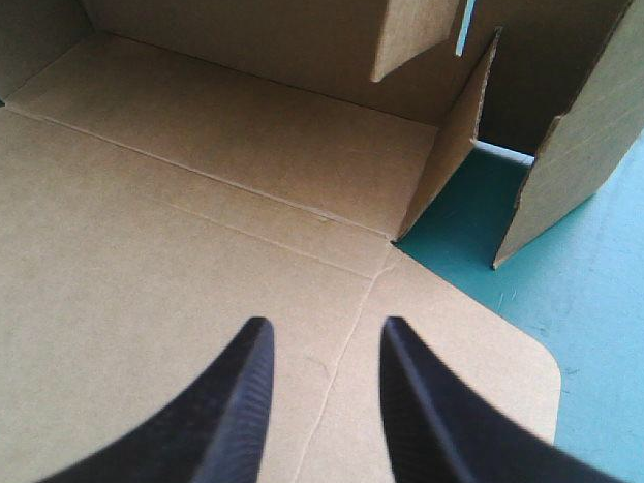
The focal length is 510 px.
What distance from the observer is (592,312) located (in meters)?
0.27

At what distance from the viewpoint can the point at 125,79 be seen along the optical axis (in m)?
0.36

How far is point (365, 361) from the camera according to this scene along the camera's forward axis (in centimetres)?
25.1

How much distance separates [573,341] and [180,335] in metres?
0.20

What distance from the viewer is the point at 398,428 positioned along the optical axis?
0.10 metres

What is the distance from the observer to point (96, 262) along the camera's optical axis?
274mm

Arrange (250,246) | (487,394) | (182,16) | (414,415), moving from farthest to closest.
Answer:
(182,16), (250,246), (487,394), (414,415)

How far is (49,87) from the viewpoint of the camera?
34.9 centimetres

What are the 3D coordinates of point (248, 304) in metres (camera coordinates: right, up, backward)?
(-0.038, -0.032, -0.265)

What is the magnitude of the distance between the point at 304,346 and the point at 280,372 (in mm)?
17

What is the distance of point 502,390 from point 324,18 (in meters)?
0.23

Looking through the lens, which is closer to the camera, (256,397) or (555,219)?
(256,397)

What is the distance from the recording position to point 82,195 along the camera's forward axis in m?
0.30

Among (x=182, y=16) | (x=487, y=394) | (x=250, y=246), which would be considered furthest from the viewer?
(x=182, y=16)

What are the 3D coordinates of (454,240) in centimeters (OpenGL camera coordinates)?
(7.6, 0.1, -29.3)

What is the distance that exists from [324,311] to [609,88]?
6.29 inches

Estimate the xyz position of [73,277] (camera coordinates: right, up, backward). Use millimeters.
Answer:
(-129, -19, -268)

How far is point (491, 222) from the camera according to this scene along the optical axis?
0.30 m

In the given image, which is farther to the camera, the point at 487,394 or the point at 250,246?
the point at 250,246

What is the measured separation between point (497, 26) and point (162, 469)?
0.872ft

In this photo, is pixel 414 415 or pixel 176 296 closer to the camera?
pixel 414 415

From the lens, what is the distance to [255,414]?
0.325ft

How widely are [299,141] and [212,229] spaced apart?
86 millimetres
